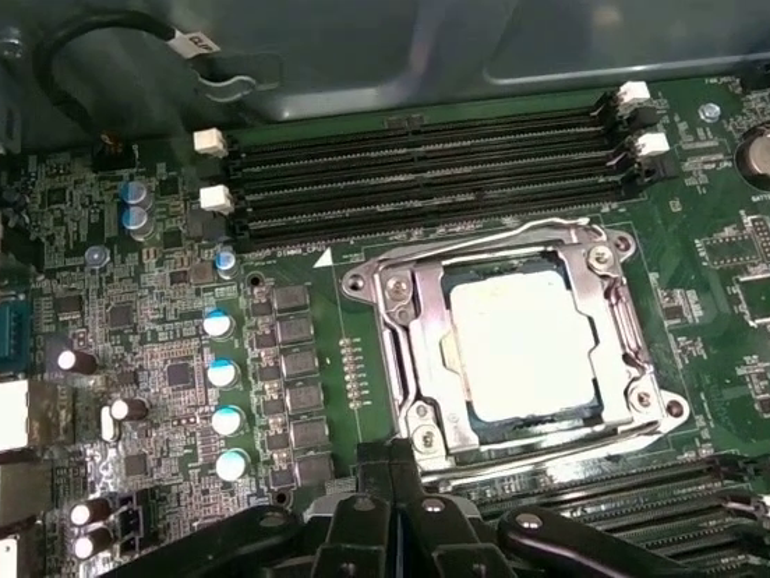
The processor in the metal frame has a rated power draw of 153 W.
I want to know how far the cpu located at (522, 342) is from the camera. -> about 17.1cm
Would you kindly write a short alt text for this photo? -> A robot gripper is positioned over a green computer motherboard with a processor in its socket and black memory slots.
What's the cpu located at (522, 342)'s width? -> about 4.4cm
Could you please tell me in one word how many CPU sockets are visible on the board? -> One
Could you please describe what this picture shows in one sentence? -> The picture shows a top-down view of a green circuit board with a processor held in a metal frame, long black memory slots above and below it, many small components on the left, and a black gripper at the bottom edge.
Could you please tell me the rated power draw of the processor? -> The processor has a rated power draw of 153 W.
